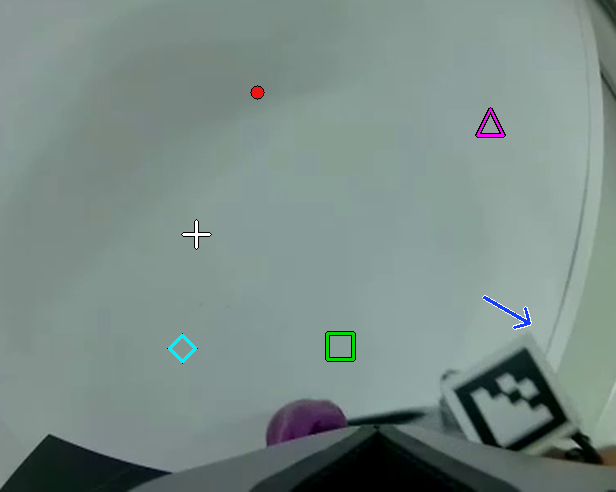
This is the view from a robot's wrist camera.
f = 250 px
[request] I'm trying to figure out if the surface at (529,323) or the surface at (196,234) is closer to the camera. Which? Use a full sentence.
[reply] Of the surface at (529,323) and the surface at (196,234), the lower depth value goes to the surface at (196,234).
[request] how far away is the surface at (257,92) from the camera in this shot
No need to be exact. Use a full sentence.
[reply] The camera is separated from the surface at (257,92) by 31 cm.
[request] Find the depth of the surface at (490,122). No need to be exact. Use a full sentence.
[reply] The surface at (490,122) appears at a camera distance of 34 cm.
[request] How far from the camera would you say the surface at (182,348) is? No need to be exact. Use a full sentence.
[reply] Measured from the camera, the surface at (182,348) is 28 cm away.
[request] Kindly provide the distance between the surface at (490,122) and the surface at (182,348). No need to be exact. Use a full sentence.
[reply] As the crow flies, the surface at (490,122) to the surface at (182,348) is 57 cm.
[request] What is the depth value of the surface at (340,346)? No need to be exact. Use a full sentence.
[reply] In camera coordinates, the surface at (340,346) has a depth of 30 cm.
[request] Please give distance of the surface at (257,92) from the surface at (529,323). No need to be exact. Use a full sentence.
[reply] The vector from the surface at (257,92) to the surface at (529,323) has a length of 59 cm.
